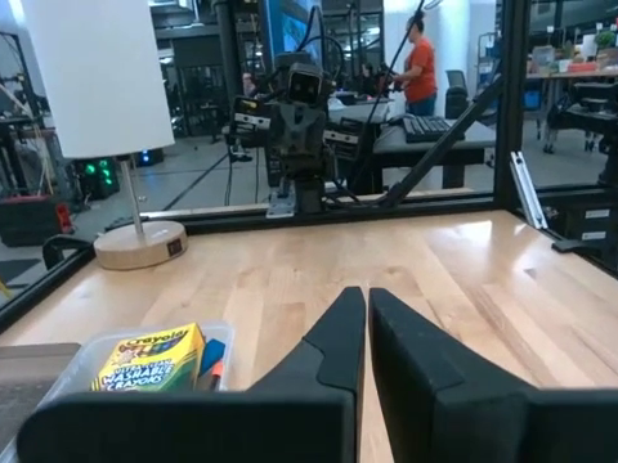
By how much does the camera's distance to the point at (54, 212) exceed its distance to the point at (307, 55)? about 2854 millimetres
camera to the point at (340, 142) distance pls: about 589 millimetres
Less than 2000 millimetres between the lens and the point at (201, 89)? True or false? false
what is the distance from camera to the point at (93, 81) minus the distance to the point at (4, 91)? about -3197 millimetres
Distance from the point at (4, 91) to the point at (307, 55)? about 4227 millimetres
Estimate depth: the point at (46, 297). about 571 millimetres
